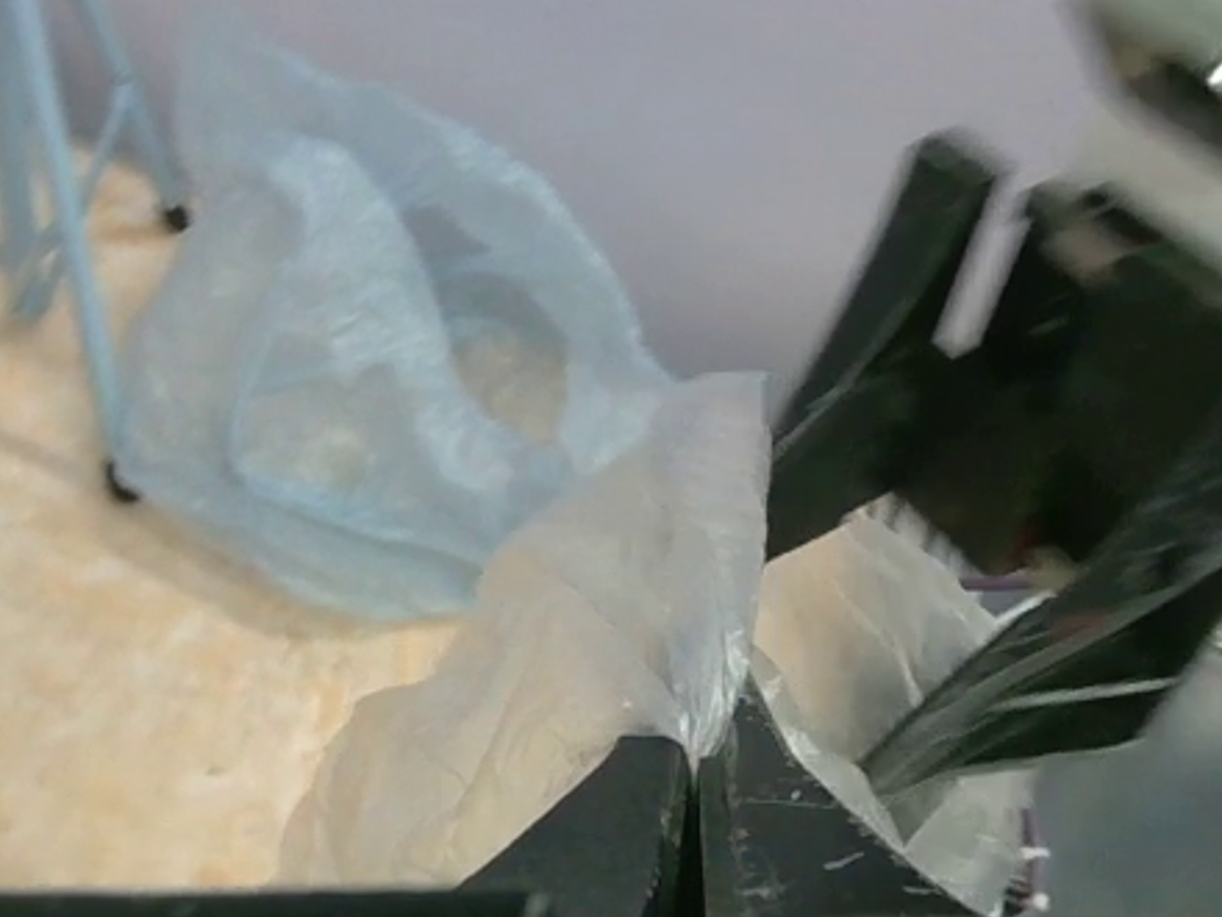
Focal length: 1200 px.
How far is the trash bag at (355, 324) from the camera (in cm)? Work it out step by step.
Real size ≈ 25.6 cm
Endpoints: (215, 538), (479, 137)
Size in pixels = √((479 − 215)² + (538 − 137)²) = 480 px
Distance from the camera = focal length × real size ÷ size in pixels = 1200 × 25.6 ÷ 480 = 64.0 cm
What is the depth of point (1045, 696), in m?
0.262
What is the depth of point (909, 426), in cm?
30.5
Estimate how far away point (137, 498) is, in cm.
68.1
